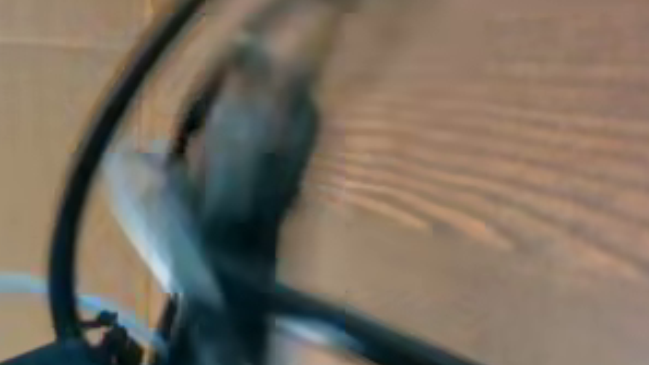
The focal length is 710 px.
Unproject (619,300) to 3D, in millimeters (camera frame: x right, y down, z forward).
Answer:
(132, 55, 345)

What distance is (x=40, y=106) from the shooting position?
73.7cm

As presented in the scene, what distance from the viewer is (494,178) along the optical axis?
15.83 inches

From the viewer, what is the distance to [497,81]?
402 millimetres

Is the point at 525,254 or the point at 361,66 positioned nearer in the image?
the point at 525,254

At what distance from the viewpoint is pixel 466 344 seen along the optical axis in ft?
1.370

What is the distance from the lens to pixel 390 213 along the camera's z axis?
47.0cm

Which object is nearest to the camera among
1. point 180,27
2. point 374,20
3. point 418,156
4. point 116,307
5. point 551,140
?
point 551,140

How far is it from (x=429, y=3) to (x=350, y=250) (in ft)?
0.550

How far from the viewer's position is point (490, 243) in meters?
0.404

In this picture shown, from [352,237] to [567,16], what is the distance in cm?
19.9

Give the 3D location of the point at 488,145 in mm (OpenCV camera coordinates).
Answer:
(85, -19, 407)

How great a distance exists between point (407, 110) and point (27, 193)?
470 millimetres

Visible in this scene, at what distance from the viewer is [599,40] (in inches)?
13.99

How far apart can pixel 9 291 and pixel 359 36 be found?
494 mm

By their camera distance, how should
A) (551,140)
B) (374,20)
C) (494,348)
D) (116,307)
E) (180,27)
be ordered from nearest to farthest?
(551,140) → (494,348) → (374,20) → (180,27) → (116,307)

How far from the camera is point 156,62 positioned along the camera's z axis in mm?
778

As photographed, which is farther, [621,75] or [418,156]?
[418,156]

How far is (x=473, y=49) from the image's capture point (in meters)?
0.416

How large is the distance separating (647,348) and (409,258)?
0.153 m

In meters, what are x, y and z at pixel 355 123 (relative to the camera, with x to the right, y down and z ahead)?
(0.018, -0.039, 0.499)

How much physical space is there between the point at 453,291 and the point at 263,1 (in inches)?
11.72
